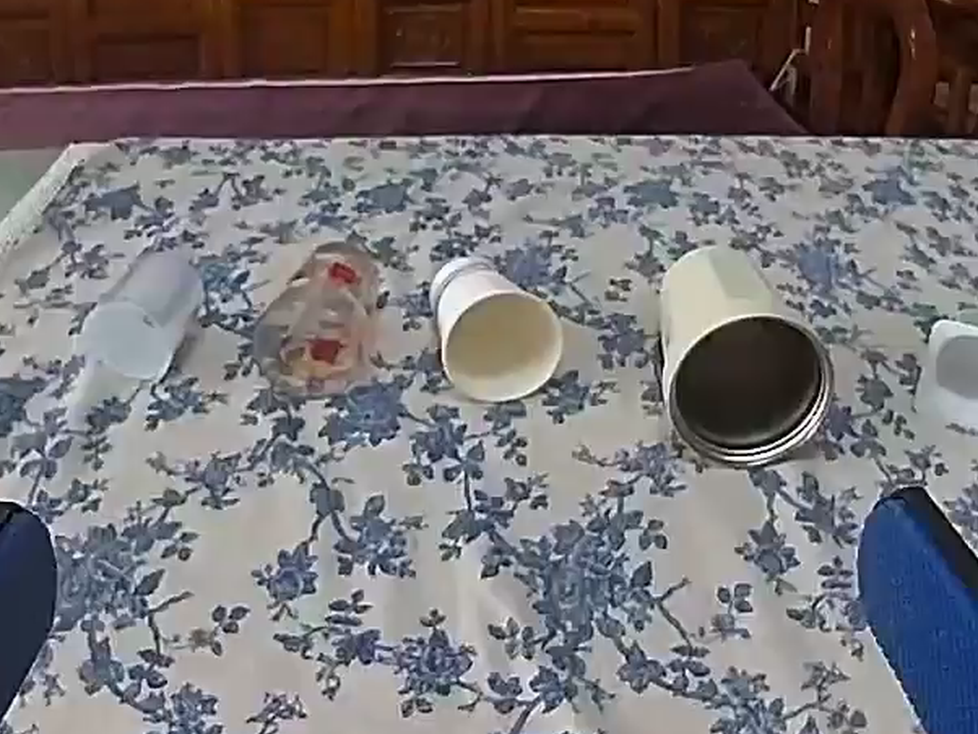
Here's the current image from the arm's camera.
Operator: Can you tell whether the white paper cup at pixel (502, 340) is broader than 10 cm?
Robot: No
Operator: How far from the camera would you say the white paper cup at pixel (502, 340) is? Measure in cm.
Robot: 57.7 cm
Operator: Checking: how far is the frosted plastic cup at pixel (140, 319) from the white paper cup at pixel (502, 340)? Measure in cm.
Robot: 22.0 cm
